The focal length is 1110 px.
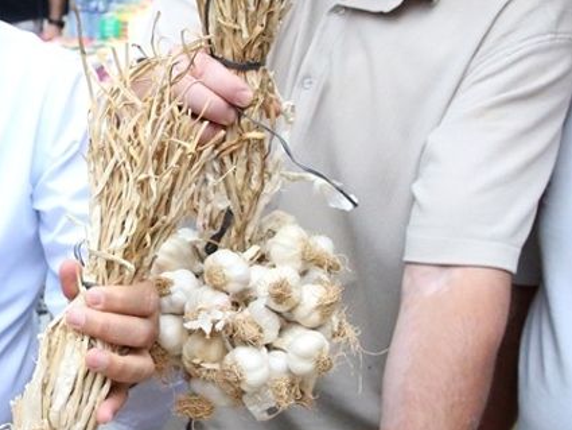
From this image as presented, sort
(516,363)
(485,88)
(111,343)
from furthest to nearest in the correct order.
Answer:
1. (516,363)
2. (485,88)
3. (111,343)

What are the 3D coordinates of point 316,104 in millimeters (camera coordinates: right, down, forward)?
(45, -176, 1813)

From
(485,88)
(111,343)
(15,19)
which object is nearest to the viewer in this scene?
(111,343)

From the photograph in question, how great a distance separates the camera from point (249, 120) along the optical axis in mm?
1452

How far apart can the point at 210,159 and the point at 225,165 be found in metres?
0.04

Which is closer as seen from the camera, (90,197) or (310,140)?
(90,197)

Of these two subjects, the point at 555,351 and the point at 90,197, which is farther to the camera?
the point at 555,351

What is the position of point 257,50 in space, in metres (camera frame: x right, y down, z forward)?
(-0.04, -0.21, 1.48)

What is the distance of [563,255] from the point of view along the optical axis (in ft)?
6.02

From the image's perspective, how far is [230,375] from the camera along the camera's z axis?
138cm

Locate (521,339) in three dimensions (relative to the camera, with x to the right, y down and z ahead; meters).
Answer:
(0.39, 0.21, 2.01)

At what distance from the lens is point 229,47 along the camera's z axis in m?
1.46

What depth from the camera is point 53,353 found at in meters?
1.32

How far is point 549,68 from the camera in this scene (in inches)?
69.6

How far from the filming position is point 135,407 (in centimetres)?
159

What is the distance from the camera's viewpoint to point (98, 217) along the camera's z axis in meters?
1.35

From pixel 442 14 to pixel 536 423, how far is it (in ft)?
2.17

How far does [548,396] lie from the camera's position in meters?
1.83

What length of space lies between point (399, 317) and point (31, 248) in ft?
1.91

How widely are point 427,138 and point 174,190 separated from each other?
0.53m

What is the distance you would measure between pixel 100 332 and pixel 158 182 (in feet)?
0.63

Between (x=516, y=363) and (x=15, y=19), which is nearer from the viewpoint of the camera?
(x=516, y=363)

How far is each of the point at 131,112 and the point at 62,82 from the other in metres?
0.45
